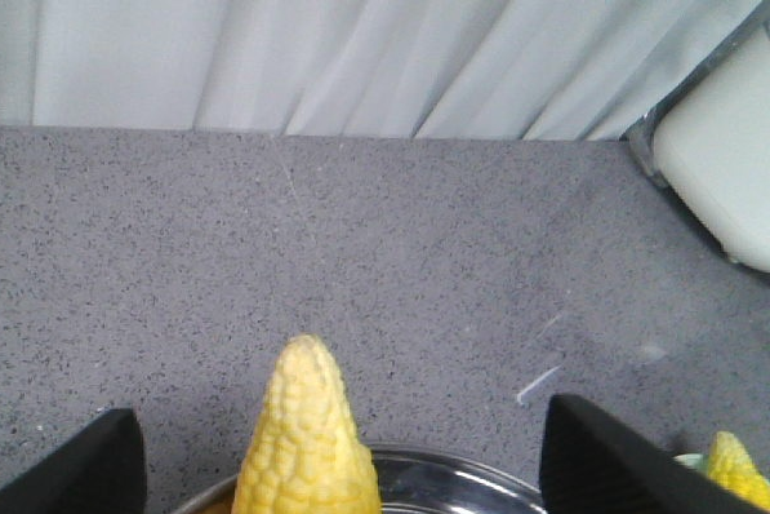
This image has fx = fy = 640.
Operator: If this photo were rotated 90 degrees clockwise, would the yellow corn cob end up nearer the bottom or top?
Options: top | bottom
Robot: bottom
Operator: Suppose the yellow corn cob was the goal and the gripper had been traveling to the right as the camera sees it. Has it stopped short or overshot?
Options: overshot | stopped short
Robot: stopped short
